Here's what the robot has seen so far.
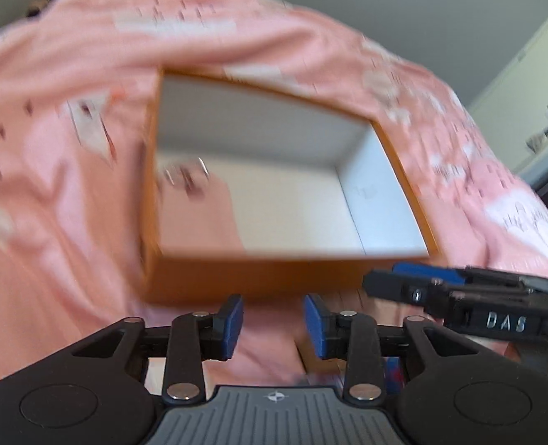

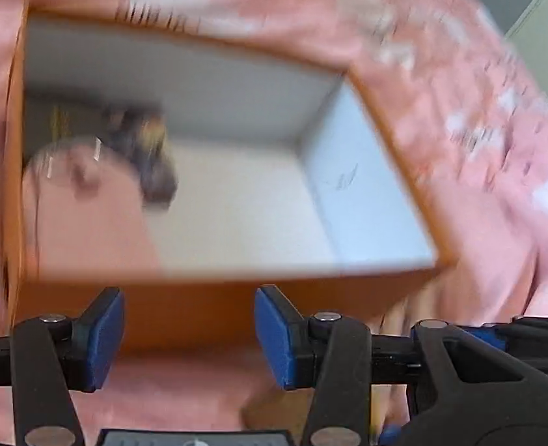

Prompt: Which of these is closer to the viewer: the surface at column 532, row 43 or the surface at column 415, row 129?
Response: surface at column 415, row 129

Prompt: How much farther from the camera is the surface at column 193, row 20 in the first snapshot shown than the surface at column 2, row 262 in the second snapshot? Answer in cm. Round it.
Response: 19

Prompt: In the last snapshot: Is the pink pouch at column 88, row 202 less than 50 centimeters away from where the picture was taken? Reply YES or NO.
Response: YES

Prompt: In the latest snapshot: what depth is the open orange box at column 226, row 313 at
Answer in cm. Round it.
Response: 27

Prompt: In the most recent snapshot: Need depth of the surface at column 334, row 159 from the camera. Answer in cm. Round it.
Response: 47

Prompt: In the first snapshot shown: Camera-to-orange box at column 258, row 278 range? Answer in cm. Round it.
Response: 24

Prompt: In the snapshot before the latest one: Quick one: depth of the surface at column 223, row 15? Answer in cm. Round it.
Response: 55

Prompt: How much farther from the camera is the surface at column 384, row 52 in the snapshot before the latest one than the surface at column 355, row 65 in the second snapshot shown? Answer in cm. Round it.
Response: 52

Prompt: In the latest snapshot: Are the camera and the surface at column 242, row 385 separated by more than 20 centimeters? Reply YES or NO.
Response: YES

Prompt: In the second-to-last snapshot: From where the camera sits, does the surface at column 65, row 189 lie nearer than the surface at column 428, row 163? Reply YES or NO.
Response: YES

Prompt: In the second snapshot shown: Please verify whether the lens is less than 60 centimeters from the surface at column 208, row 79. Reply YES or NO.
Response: YES

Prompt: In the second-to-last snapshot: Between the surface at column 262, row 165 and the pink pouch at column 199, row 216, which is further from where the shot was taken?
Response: surface at column 262, row 165

